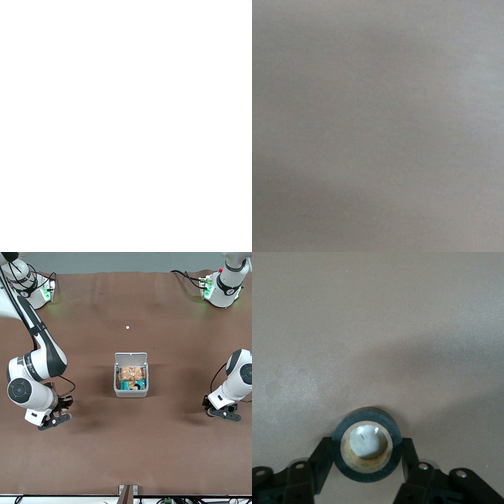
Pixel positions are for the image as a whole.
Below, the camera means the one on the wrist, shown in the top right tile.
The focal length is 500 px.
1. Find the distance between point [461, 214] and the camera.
The camera is 0.241 meters from point [461, 214].
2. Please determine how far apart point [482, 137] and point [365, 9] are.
They're about 0.079 meters apart.
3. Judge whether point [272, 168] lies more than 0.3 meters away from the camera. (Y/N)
N
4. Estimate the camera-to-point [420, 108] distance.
Around 0.236 meters.
